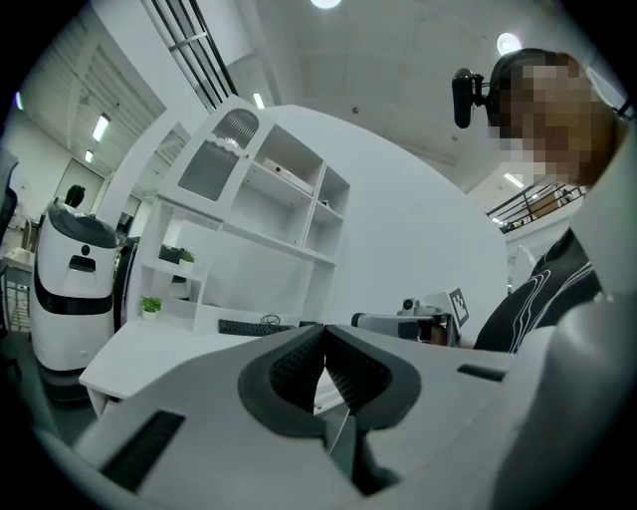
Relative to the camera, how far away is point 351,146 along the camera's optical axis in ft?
4.87

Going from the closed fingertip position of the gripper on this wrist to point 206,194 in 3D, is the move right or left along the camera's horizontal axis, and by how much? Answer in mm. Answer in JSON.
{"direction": "left", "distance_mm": 464}

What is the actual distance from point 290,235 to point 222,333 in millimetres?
655

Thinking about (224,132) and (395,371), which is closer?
(395,371)

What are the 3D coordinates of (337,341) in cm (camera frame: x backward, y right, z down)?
(-9.0, 1.1, 5.8)

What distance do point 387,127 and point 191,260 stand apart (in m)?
5.42

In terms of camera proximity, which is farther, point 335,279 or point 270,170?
point 335,279

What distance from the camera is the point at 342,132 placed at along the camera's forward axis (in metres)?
1.56

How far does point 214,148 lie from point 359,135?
1740 millimetres

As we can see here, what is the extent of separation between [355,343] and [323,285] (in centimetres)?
94.7

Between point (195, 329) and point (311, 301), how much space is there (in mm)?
733

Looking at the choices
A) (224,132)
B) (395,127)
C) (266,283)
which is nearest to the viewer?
(224,132)

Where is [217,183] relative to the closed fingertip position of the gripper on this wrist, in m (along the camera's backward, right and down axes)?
(-0.410, -0.435, -0.342)

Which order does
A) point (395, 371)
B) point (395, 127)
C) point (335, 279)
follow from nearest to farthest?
point (395, 371) → point (335, 279) → point (395, 127)

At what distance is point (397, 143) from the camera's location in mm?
3945

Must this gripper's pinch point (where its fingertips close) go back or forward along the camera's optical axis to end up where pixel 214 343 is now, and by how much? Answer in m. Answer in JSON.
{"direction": "forward", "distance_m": 0.382}

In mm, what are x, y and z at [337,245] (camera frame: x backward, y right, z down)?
(-1008, 119, -52)

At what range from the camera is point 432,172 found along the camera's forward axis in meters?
1.39

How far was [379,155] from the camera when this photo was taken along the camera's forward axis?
1.45 m

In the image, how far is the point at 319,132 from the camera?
1550 millimetres

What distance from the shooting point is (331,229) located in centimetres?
109.1

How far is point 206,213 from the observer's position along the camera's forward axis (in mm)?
499

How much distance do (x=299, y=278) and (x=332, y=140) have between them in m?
1.58

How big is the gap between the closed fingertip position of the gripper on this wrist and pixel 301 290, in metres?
1.17

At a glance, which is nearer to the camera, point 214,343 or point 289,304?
point 214,343

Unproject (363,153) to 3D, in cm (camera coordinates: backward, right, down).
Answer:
(-145.4, 48.1, -110.2)

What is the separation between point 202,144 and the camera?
457 mm
